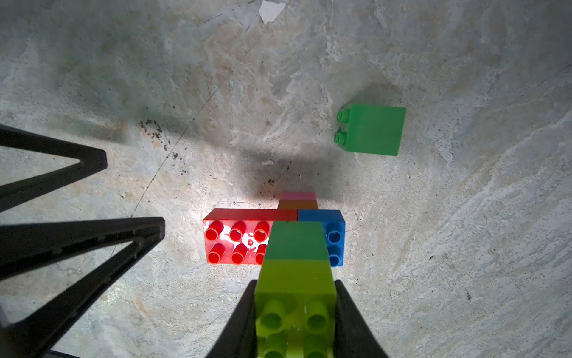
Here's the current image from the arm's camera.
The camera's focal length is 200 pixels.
Question: pointing line of jaws within 3.6 centimetres of the blue brick at pixel (x=330, y=218)
True or false?
Answer: true

Question: pointing line of jaws within 4 centimetres of the green brick at pixel (x=370, y=131)
True or false?
Answer: false

Question: How much does the wrist need to advance for the fingertips to be even with the green brick at pixel (x=370, y=131)? Report lengths in cm.
Answer: roughly 8.0 centimetres

Question: How far in front of the end effector tip, along its axis, is the blue brick at pixel (x=330, y=218)? Report lengths in cm.
Answer: roughly 4.7 centimetres

